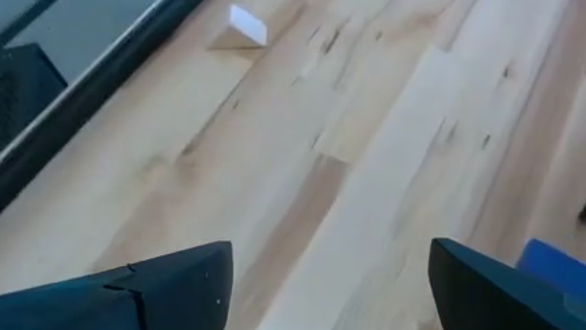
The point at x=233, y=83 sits 402 millimeters from the camera.
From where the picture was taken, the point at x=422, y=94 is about 383 millimeters away.
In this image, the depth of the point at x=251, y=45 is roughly 421 millimeters.
